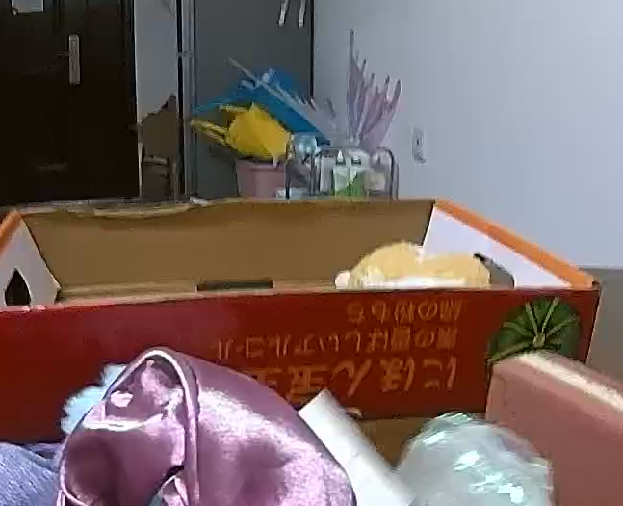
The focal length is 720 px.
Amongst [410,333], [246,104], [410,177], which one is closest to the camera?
[410,333]

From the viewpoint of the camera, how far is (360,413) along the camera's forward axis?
0.36 m

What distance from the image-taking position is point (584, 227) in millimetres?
1229

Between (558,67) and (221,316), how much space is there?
3.800ft

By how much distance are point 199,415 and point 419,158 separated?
74.51 inches

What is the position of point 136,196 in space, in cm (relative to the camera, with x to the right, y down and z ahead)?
(-116.4, -40.5, 477.7)

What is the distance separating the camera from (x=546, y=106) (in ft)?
4.41

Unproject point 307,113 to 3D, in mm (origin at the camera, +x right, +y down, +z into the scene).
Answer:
(-6, -483, 2459)

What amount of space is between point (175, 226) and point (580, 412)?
0.36 metres

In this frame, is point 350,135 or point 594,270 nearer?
point 594,270

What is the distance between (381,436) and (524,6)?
4.184 feet

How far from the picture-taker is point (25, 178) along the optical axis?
459.4 cm

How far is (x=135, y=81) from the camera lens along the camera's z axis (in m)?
4.63

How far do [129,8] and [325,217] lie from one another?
4.40 meters

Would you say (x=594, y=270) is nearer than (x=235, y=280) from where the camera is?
No

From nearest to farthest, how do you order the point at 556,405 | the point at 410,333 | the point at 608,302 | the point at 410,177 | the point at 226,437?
1. the point at 226,437
2. the point at 556,405
3. the point at 410,333
4. the point at 608,302
5. the point at 410,177

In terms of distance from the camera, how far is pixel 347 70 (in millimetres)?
2621

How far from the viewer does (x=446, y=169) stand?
5.917 ft

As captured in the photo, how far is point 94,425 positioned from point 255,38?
3.03m

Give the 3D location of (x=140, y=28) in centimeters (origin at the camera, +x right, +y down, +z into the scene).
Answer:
(-107.3, -152.4, 454.0)

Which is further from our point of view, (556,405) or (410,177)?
(410,177)

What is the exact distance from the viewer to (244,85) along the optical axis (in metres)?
2.77

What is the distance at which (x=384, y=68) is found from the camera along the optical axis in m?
2.23
